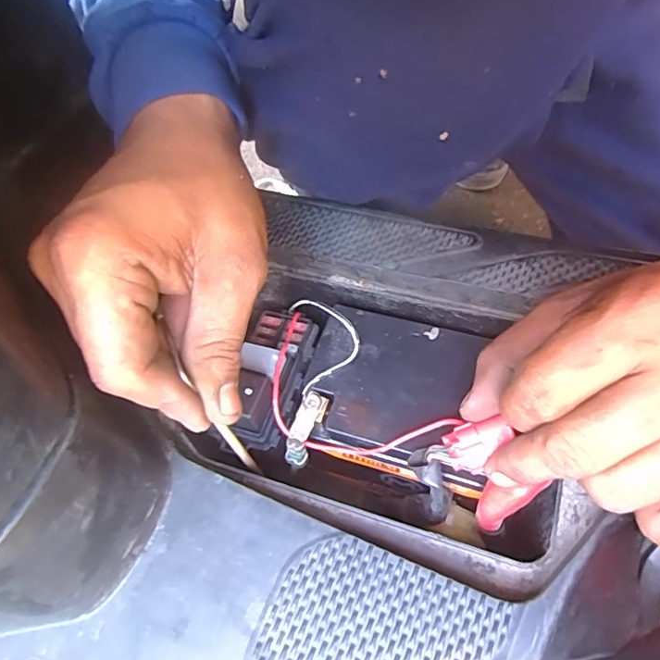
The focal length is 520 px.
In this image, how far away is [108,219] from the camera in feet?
0.532

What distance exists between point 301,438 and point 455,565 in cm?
8.4

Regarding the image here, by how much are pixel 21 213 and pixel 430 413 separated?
22.0 cm

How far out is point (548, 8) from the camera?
0.510ft

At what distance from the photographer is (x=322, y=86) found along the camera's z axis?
0.172m

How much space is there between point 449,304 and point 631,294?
4.35 inches

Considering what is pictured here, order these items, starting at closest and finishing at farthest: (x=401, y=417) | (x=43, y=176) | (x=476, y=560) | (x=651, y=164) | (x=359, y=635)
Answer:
1. (x=359, y=635)
2. (x=476, y=560)
3. (x=401, y=417)
4. (x=43, y=176)
5. (x=651, y=164)

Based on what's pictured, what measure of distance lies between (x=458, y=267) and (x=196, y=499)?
15.6 cm

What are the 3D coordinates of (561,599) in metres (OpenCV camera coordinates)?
(0.077, 0.090, 0.173)

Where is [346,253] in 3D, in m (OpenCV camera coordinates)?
(0.008, -0.039, 0.263)

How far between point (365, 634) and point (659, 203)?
1.253 ft

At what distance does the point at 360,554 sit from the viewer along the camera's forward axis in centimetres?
18.9

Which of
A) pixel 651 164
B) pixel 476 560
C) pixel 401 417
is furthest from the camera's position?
pixel 651 164

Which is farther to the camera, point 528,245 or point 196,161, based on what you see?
point 528,245

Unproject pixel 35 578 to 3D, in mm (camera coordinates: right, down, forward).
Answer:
(-90, 76, 159)

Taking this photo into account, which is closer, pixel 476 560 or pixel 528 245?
pixel 476 560

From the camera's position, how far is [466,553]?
0.653 ft

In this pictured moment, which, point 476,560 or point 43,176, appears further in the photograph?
point 43,176

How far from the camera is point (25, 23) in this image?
224mm

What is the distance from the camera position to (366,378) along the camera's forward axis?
0.812 ft

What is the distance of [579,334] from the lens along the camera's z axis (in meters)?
0.155

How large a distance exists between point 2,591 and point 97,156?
8.63 inches

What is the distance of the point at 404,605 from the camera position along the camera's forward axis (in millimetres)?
179
